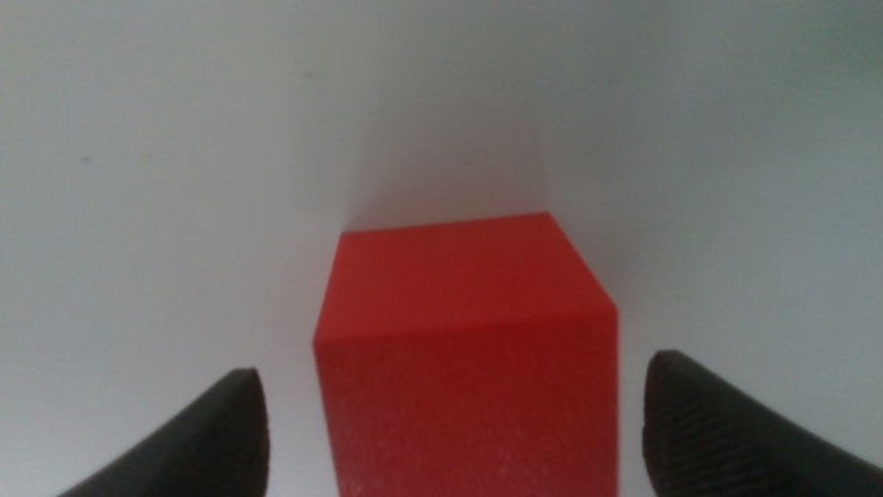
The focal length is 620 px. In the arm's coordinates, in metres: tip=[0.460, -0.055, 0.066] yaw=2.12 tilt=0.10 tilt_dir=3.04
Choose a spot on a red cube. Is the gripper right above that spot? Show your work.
Red cube: pixel (467, 352)
Going straight down, the gripper lands at: (468, 401)
Gap right in the image ≈ -0.002 m
Gap up in the image ≈ 0.019 m
Image right, in the arm's axes = (cos(yaw), sin(yaw)) = (cos(2.12), sin(2.12)) = (-0.522, 0.853)
Image up, in the arm's axes = (-sin(yaw), cos(yaw)) = (-0.853, -0.522)
Move = gap right × image right + gap up × image up = -0.002 × (-0.522, 0.853) + 0.019 × (-0.853, -0.522) = (-0.015, -0.012) m
New position = tip + move = (0.460, -0.055) + (-0.015, -0.012) = (0.445, -0.067) m
Distance to move = √((-0.015)² + (-0.012)²) = 0.019 m
Lined up (within 0.02 m)? 0.019 < 0.02, so yes
